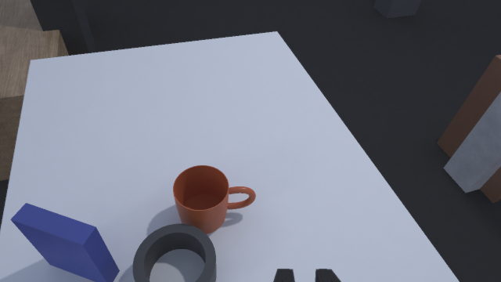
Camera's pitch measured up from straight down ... 43 degrees
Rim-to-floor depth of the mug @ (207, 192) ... 3 in
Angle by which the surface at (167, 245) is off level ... 90 degrees
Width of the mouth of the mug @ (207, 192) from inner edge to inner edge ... 3 in
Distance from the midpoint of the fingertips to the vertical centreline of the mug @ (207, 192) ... 9 in
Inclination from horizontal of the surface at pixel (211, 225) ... 86 degrees
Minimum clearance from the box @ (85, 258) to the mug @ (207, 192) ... 4 in
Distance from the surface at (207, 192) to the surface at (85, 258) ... 8 in
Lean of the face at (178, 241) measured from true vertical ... 0 degrees
